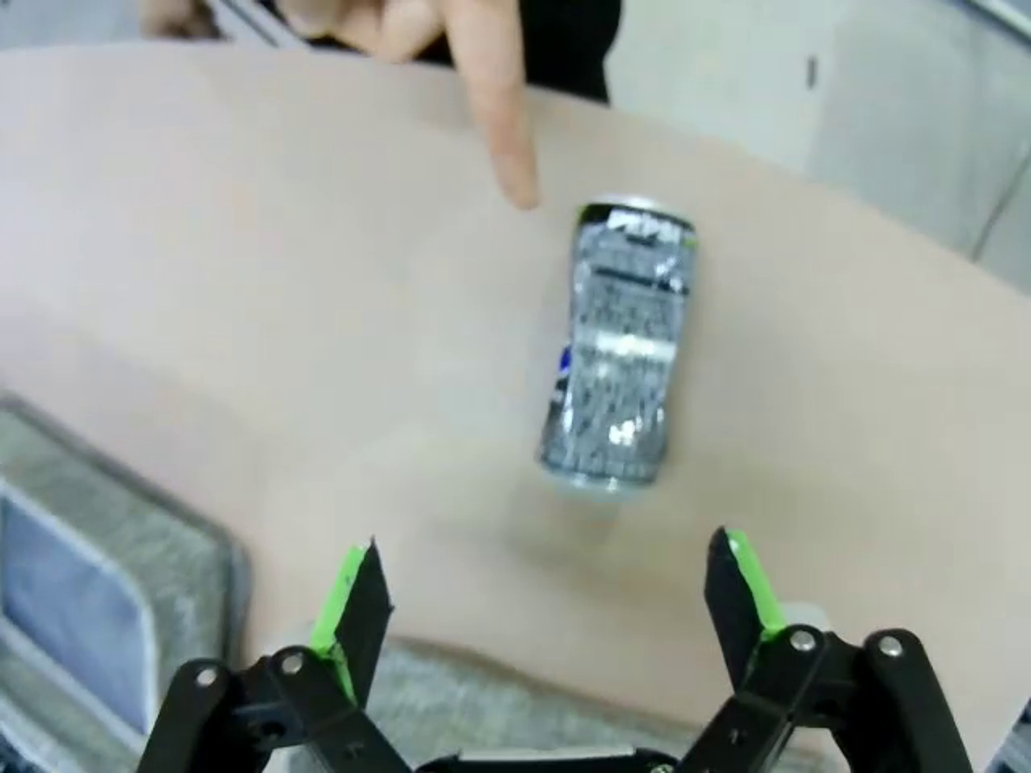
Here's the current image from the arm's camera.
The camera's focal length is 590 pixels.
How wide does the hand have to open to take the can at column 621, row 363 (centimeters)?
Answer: 4.2 centimeters
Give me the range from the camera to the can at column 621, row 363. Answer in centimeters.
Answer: 21.8 centimeters
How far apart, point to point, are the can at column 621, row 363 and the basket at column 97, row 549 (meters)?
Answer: 0.251 meters
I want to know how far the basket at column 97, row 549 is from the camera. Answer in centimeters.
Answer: 22.3 centimeters
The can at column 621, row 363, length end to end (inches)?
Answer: 4.2 inches
